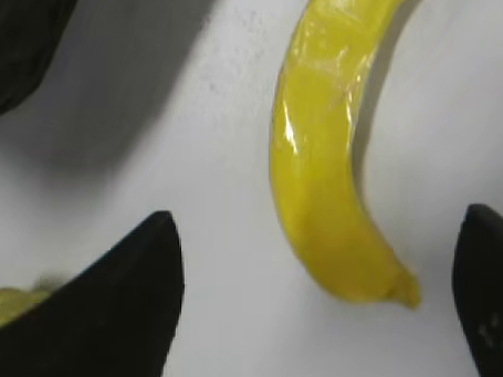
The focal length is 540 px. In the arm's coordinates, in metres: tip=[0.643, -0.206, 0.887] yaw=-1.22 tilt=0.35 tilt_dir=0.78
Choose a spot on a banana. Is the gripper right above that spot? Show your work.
Banana: pixel (323, 140)
Where the gripper would land: (348, 187)
Error right in the image ≈ -0.010 m
Error up in the image ≈ 0.017 m
Image right, in the arm's axes = (cos(yaw), sin(yaw)) = (cos(-1.22), sin(-1.22)) = (0.344, -0.939)
Image up, in the arm's axes = (-sin(yaw), cos(yaw)) = (0.939, 0.344)
Move = error right × image right + error up × image up = -0.010 × (0.344, -0.939) + 0.017 × (0.939, 0.344) = (0.013, 0.015) m
New position = tip + move = (0.643, -0.206) + (0.013, 0.015) = (0.656, -0.191) m
Distance to move = √(0.013² + 0.015²) = 0.01985 m
Lined up (within 0.02 m)? 0.01985 < 0.02, so yes
